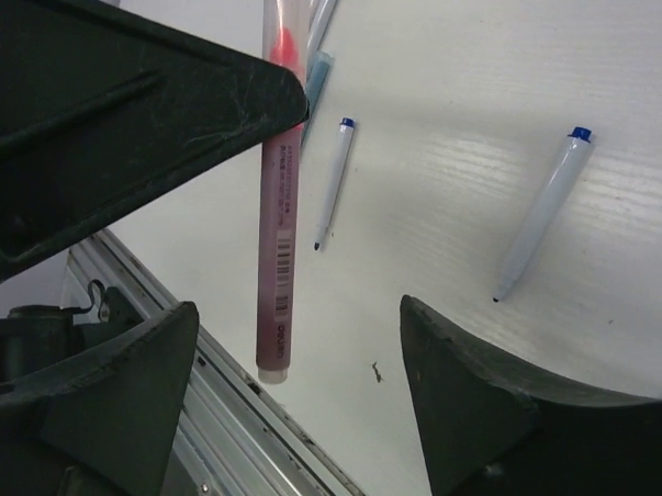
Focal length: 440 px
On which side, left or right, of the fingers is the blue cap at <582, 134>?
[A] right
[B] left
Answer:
A
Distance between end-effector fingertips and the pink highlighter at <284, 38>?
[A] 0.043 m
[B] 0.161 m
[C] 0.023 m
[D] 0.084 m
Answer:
D
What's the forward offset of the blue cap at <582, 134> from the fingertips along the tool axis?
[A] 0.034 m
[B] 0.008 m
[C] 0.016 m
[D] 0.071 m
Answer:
D
